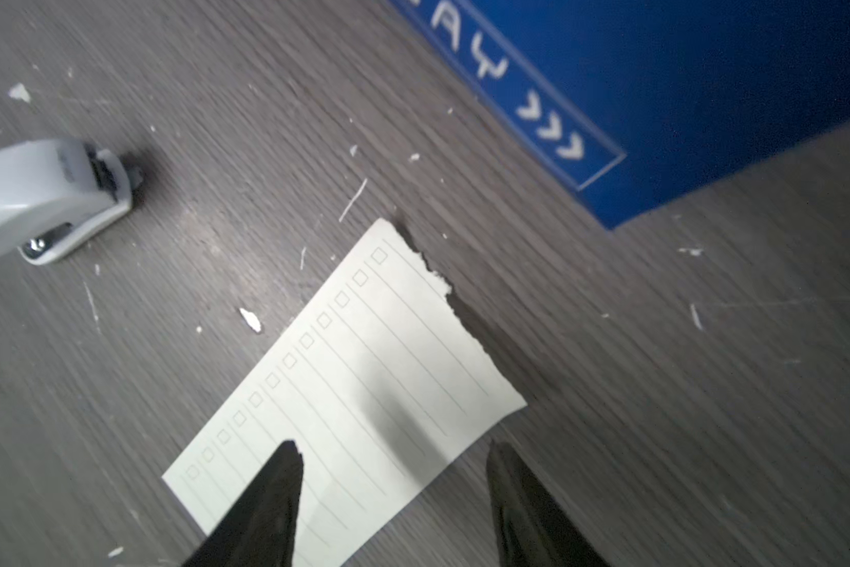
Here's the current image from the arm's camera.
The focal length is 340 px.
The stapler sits 5 inches from the gripper's fingertips.
